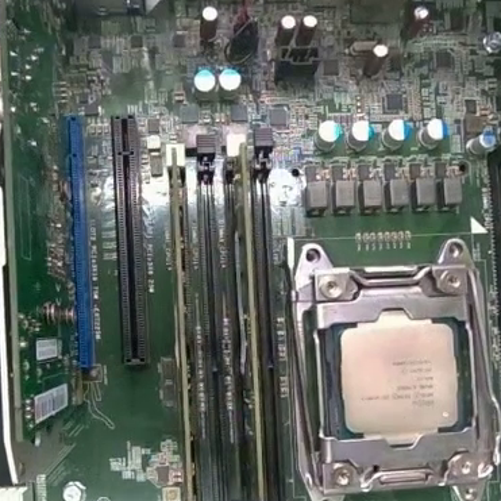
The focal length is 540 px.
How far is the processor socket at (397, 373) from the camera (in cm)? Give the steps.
Physical span ~ 7.5 cm
Edges: (292, 380), (489, 367)
Span in the image = sqrt((489 - 292)**2 + (380 - 367)**2) = 197 px
Depth = focal length * physical span / span in the image = 540 * 7.5 / 197 = 20.6 cm
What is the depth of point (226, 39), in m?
0.202
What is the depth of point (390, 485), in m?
0.197
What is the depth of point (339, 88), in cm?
20.5
